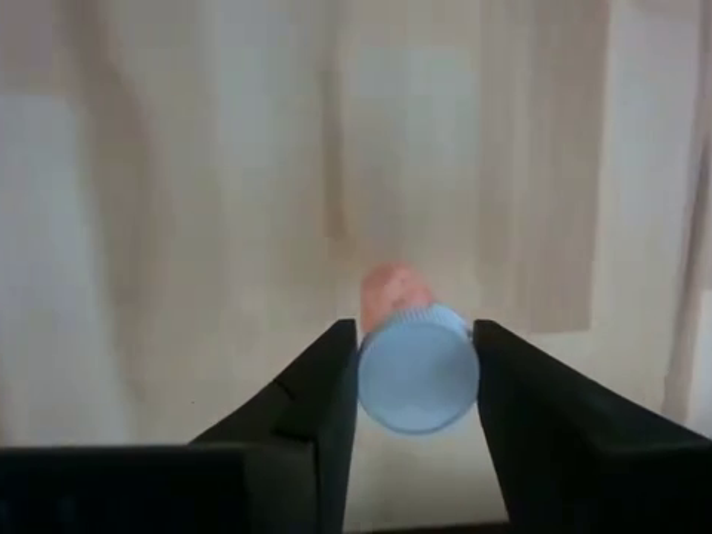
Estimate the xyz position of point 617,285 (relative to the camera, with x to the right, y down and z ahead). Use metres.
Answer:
(0.099, 0.007, 0.177)

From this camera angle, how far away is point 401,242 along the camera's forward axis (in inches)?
6.83

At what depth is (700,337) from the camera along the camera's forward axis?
18.2 cm

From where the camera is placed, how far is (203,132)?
6.51 inches

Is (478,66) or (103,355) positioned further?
(103,355)

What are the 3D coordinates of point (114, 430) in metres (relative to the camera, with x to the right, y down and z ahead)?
(-0.091, 0.062, 0.188)

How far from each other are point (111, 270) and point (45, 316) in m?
0.030

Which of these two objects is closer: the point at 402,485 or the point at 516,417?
the point at 516,417

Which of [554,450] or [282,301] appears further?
[282,301]

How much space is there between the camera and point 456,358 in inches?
3.88

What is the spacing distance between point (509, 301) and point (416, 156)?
64 millimetres

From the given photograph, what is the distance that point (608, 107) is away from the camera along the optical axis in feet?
0.536

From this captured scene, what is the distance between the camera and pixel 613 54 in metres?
0.160

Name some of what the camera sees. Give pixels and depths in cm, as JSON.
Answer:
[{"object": "pale cap", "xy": [371, 377], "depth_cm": 10.0}]

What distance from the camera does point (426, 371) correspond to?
0.099 m

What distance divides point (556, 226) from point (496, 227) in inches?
0.89

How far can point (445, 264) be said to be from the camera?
17.5 centimetres

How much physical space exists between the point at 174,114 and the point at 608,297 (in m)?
0.169
